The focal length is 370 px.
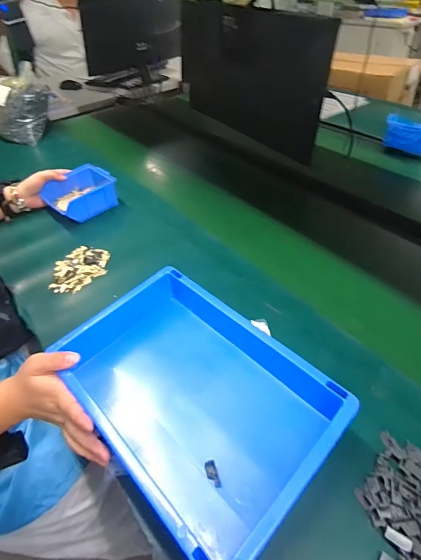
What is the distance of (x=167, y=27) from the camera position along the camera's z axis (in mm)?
1341

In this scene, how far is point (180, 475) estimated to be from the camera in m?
0.43

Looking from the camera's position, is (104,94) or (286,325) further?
(104,94)

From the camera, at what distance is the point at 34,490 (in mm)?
665

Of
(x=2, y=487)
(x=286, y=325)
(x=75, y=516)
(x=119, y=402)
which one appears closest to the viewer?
(x=119, y=402)

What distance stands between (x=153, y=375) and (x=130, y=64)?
4.663 feet

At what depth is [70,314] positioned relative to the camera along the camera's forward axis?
598mm

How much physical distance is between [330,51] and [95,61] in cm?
102.4

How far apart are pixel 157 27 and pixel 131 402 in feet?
4.76

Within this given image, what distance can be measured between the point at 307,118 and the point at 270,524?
0.75 m

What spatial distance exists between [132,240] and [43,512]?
48.2 centimetres

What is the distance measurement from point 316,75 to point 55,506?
0.96 metres

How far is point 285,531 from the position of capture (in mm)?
405

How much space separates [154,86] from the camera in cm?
148.6

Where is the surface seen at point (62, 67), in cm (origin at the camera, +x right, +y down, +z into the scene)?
(-82.7, -118.8, 183.7)

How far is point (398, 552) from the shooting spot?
381mm

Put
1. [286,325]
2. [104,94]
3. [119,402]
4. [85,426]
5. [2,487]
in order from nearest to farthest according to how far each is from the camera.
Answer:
[85,426]
[119,402]
[286,325]
[2,487]
[104,94]

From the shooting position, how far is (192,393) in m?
0.49

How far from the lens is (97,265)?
26.42 inches

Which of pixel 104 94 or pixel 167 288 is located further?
pixel 104 94

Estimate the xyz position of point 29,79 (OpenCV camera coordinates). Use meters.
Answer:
(-0.543, -0.602, 0.990)

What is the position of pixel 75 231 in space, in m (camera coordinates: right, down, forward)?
(-0.288, -0.109, 0.755)

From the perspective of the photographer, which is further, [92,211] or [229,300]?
[92,211]
